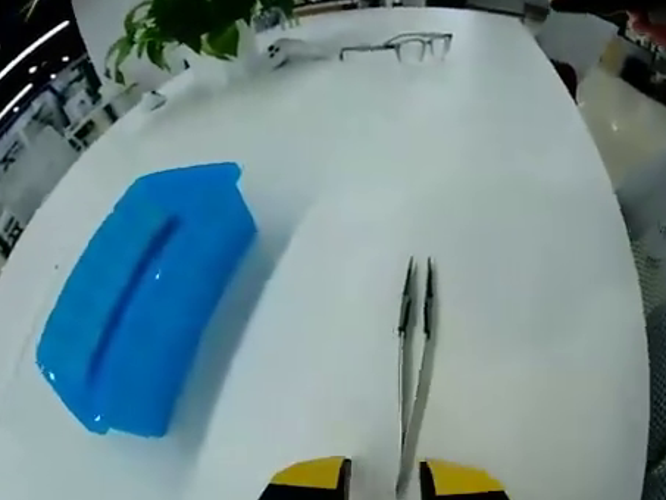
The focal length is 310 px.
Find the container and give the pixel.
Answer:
[143, 303]

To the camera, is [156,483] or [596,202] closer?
[156,483]

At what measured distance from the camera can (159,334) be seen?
138 mm

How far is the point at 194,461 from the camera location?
12.5 cm

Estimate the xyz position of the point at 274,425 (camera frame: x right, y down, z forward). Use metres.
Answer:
(-0.031, 0.081, 0.130)

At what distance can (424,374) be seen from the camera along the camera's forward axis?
5.12 inches

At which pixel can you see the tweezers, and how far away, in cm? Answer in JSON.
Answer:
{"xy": [403, 356], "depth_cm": 13.8}

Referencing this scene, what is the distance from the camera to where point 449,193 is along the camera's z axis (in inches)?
7.88

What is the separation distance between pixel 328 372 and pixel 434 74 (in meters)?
0.390

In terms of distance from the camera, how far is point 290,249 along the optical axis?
197 millimetres

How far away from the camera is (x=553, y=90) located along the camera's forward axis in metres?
0.309

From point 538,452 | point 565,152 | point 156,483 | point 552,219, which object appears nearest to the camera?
point 538,452

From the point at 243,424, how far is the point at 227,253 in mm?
101

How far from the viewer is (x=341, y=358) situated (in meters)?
0.145

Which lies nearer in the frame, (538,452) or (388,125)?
(538,452)

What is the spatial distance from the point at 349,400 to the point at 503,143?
23.8cm

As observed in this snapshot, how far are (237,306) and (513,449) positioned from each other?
0.545 ft

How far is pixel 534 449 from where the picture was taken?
0.308ft

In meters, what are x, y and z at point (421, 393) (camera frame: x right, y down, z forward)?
(0.039, 0.064, 0.125)
